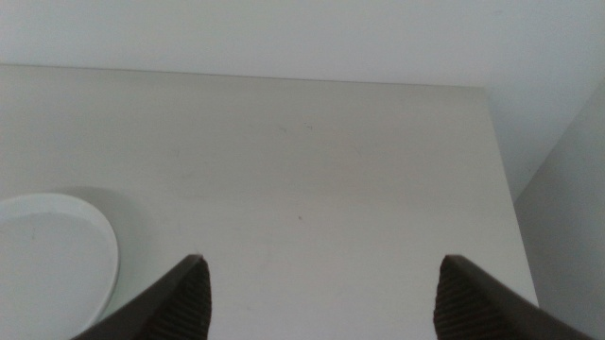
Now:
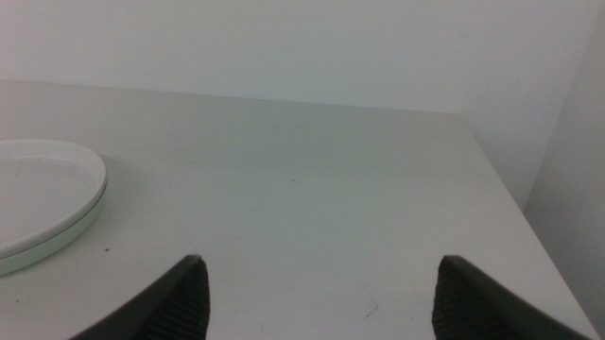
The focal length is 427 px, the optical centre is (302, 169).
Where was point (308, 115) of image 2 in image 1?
[317, 109]
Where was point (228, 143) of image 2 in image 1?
[235, 163]
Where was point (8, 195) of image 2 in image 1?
[34, 262]
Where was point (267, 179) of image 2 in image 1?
[276, 221]
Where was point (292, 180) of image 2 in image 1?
[301, 221]
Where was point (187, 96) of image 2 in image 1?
[188, 85]
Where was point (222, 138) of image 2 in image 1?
[229, 156]
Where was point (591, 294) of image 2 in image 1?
[587, 286]
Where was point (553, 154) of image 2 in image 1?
[578, 132]
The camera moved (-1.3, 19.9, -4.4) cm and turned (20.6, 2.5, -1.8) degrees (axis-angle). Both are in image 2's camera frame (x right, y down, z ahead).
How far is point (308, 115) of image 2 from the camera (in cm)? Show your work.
In image 1: (317, 109)
Lens distortion: small
Corrected for the turn = (317, 109) rotated by (-20.6, -2.5, 1.8) degrees = (298, 265)
Disparity in y = 265 - 115 = 150 px
Pixels from centre = 265 - 169 = 96 px
Depth = (focal length * move down - pixels from centre * move ahead) / disparity = (427 * 19.9 - 96 * (-4.4)) / 150 = (8497.3 - (-422.4)) / 150 = 8919.7 / 150 = 59.5 cm
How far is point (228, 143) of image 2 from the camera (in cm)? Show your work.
In image 1: (235, 163)
Lens distortion: small
Corrected for the turn = (235, 163) rotated by (-20.6, -2.5, 1.8) degrees = (208, 321)
Disparity in y = 321 - 143 = 178 px
Pixels from centre = 321 - 169 = 152 px
Depth = (focal length * move down - pixels from centre * move ahead) / disparity = (427 * 19.9 - 152 * (-4.4)) / 178 = (8497.3 - (-668.8)) / 178 = 9166.1 / 178 = 51.5 cm
